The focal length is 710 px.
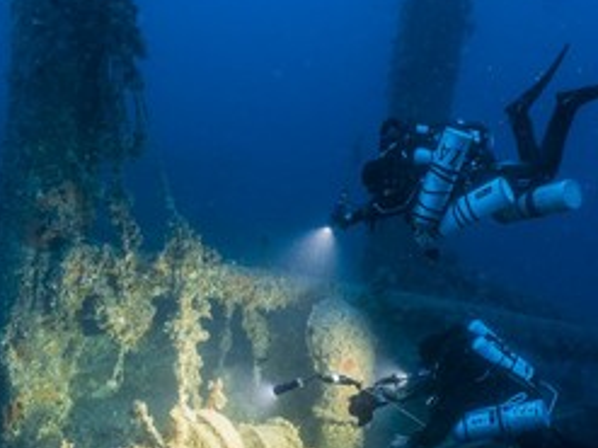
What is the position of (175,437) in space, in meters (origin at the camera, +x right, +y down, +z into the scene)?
(-0.65, 1.13, 3.66)

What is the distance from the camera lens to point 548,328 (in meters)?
7.16

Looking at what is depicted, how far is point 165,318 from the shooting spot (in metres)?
6.82

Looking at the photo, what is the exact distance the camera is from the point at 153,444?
368 cm

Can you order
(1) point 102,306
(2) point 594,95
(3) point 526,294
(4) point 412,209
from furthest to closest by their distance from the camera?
(3) point 526,294 > (1) point 102,306 > (4) point 412,209 > (2) point 594,95

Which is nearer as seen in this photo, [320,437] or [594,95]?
[594,95]

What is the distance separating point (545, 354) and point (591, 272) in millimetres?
58509

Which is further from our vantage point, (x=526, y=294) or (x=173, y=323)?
(x=526, y=294)

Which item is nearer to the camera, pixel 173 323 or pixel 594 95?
pixel 594 95

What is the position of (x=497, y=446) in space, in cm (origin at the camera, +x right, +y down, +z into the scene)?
(139, 156, 477)

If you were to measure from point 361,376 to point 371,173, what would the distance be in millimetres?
2075

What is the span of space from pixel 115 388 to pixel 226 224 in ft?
39.3

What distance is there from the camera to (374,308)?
640cm

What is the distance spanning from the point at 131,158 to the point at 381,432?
3125 millimetres

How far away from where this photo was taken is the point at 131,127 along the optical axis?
5.53 m

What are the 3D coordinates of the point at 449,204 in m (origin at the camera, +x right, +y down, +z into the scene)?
(0.94, -0.10, 4.45)

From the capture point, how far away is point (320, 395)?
18.5 ft

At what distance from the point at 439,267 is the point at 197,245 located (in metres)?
3.94

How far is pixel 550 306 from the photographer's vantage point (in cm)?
971

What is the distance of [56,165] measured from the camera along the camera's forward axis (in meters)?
5.23

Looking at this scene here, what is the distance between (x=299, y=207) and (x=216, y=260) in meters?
28.0

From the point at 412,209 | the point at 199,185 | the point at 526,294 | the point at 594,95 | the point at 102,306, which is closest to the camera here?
the point at 594,95

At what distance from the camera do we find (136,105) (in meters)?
5.40
